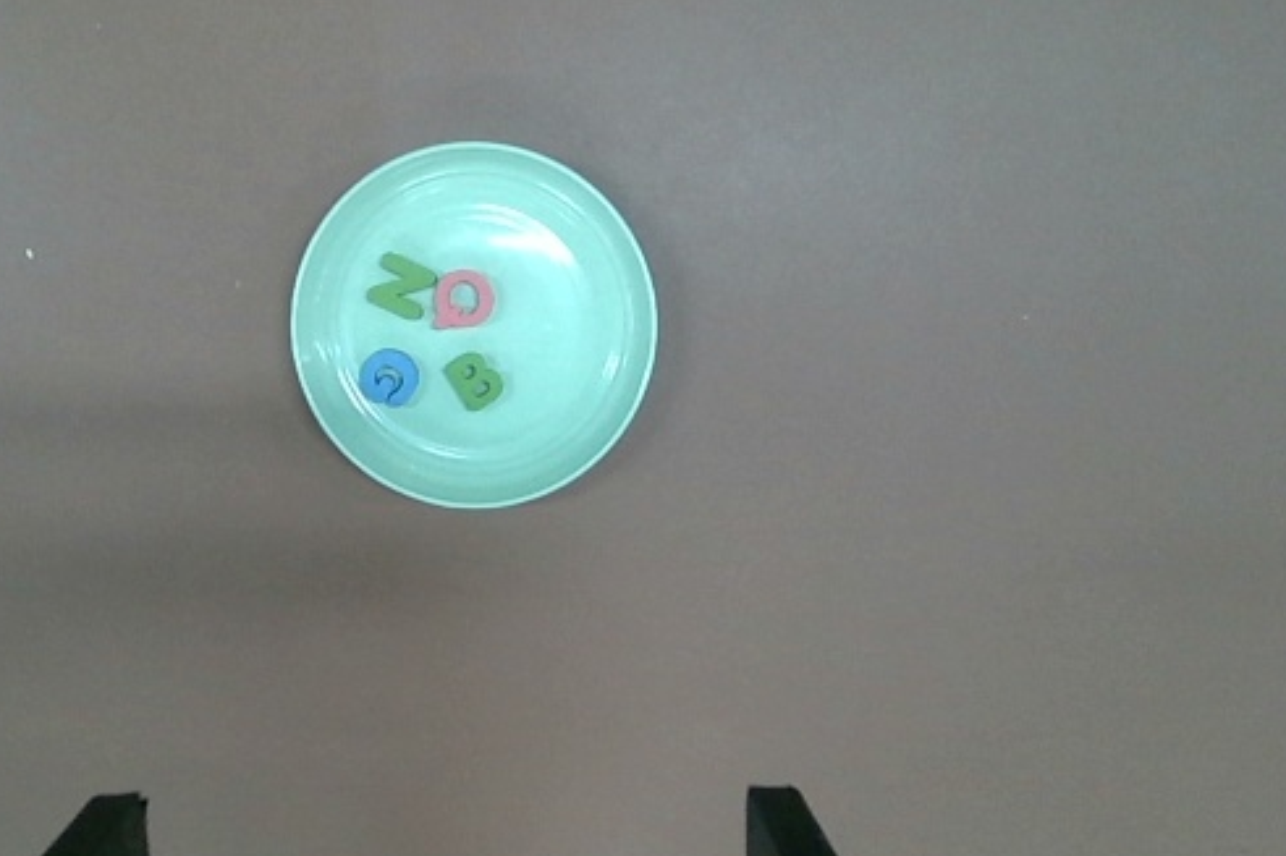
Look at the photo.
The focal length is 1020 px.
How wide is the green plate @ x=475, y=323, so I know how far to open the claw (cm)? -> About 19.6 centimeters across.
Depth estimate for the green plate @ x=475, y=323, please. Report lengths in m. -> I'd estimate 0.563 meters.
